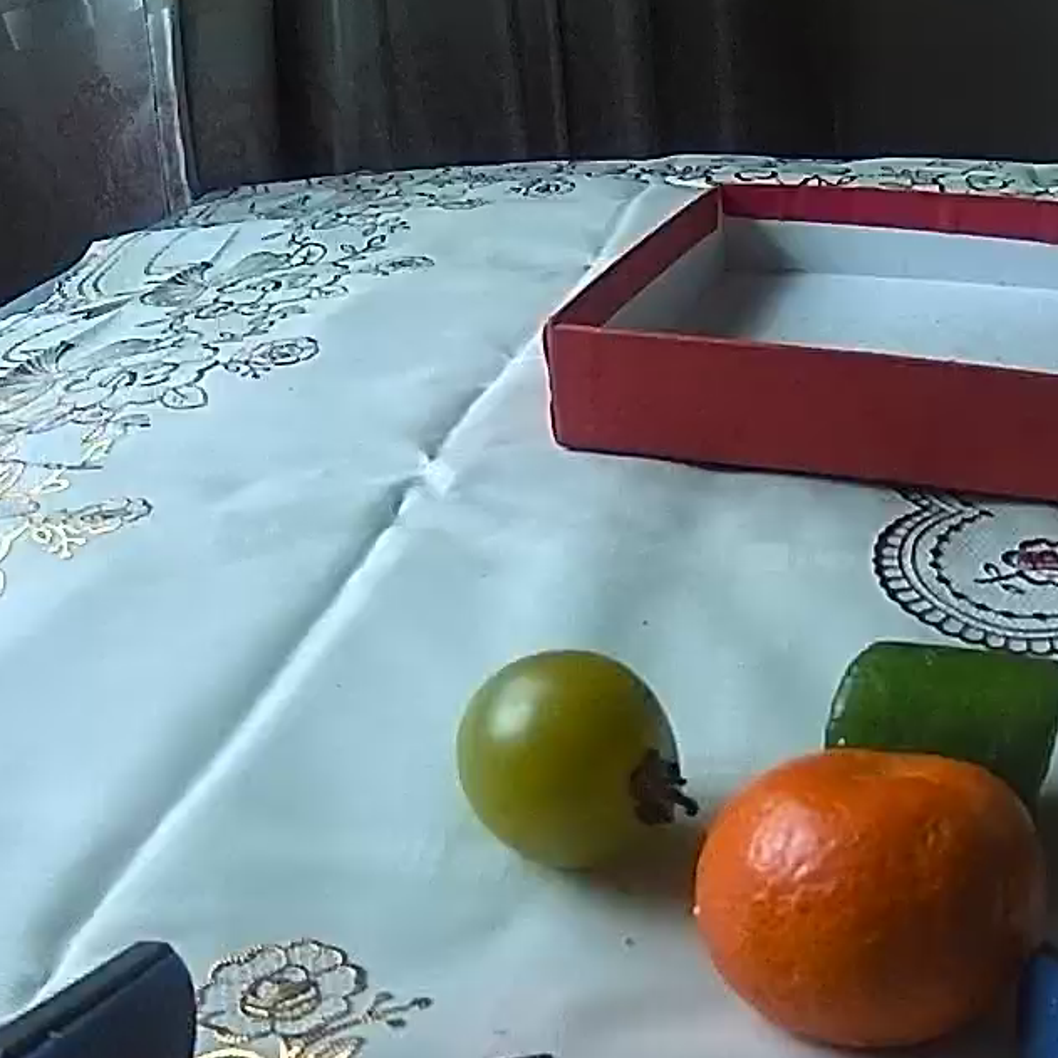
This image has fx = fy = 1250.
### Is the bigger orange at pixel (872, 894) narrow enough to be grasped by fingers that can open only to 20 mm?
No.

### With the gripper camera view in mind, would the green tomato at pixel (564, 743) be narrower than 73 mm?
Yes.

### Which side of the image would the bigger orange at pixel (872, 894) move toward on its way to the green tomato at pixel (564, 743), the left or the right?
Left.

